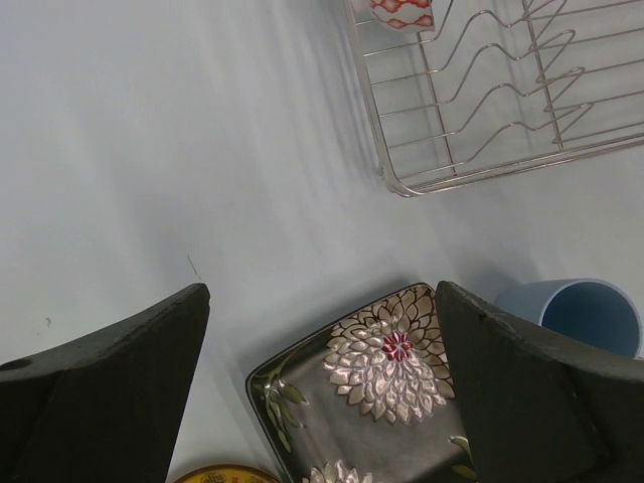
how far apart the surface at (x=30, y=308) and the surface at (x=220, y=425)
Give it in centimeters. 20.3 cm
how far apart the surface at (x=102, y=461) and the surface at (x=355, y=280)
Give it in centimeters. 30.6 cm
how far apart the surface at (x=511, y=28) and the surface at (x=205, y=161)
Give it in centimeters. 33.0 cm
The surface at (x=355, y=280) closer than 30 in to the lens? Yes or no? yes
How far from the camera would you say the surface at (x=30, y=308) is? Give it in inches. 13.9 in
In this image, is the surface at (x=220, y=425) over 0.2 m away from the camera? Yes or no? yes
